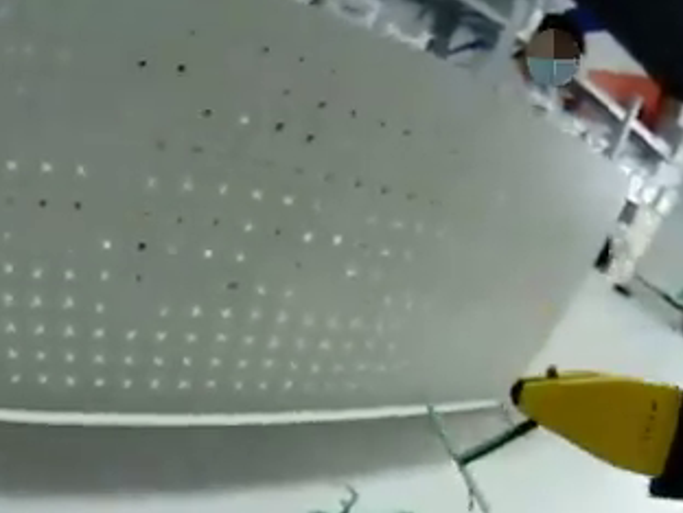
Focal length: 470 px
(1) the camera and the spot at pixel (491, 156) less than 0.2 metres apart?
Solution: no
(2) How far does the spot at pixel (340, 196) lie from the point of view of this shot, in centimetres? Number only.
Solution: 36.8
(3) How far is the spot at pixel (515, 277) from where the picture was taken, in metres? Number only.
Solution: 0.504
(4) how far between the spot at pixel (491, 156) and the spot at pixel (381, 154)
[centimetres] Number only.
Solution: 11.3
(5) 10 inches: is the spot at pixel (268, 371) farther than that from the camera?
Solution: yes
